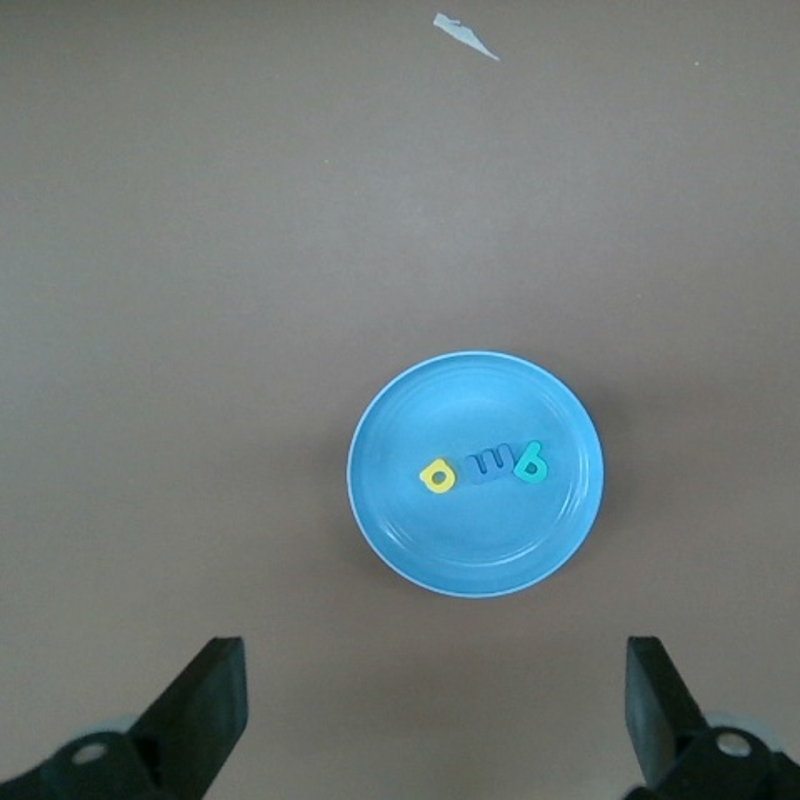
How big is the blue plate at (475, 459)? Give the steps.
Actual span ≈ 19.7 cm
Edges: (349, 474), (602, 474)
Apparent span = 602 - 349 = 253 px
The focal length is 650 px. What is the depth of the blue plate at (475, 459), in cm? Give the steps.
Distance from the camera = focal length * actual span / apparent span = 650 * 19.7 / 253 = 50.6 cm
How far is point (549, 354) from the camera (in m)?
0.512
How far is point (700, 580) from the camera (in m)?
0.546
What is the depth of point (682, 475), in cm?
53.1
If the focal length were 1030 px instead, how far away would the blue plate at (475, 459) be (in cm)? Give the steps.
Distance from the camera = focal length * actual span / apparent span = 1030 * 19.7 / 253 = 80.2 cm
